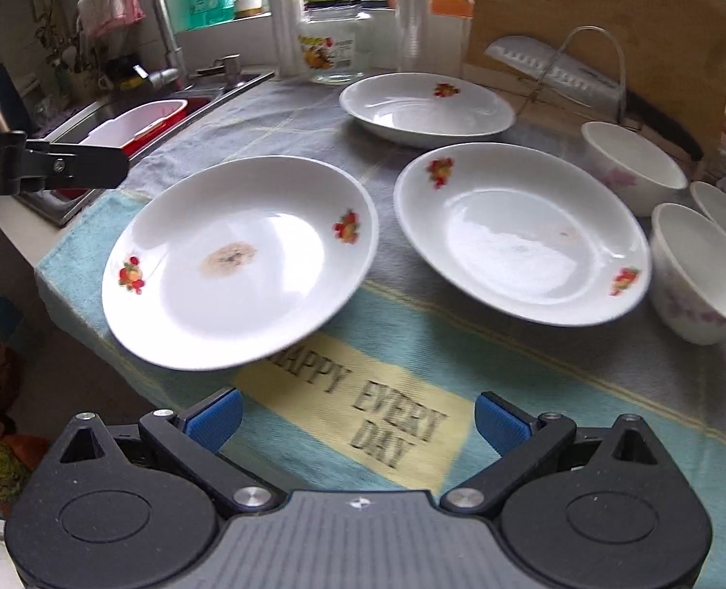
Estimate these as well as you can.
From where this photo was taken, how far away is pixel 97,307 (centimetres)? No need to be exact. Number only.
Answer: 22
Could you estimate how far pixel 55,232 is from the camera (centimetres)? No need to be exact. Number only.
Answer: 30
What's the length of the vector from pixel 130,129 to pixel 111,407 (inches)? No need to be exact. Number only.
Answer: 35
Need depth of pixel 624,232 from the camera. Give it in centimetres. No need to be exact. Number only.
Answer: 21
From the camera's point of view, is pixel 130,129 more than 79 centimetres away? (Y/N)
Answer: N
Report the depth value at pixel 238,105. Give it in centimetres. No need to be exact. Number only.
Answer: 43
